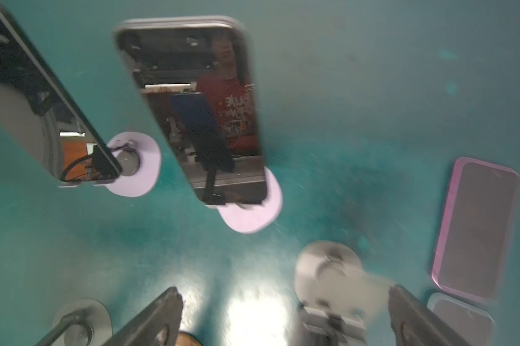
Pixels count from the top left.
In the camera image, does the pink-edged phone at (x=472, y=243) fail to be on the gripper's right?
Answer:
no
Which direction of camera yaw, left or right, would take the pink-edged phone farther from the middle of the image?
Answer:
left
